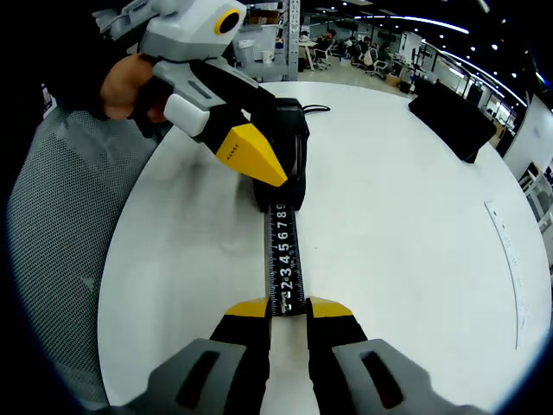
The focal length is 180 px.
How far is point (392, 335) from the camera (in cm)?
10.2
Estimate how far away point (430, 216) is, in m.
0.163
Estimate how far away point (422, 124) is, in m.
0.307
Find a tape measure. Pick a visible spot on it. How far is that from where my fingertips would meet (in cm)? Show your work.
Where the fingertips would meet: pixel (288, 295), depth ≈ 12.5 cm
Tape measure: pixel (287, 294), depth ≈ 11.4 cm
Forward = object depth - fingertip depth = 11.4 - 12.5 = -1.1 cm
Right of the fingertips ≈ -0.1 cm
Down from the fingertips ≈ -0.7 cm
Distance = √(forward² + right² + down²) = √((-1.1)² + (-0.1)² + (-0.7)²) = 1.3 cm
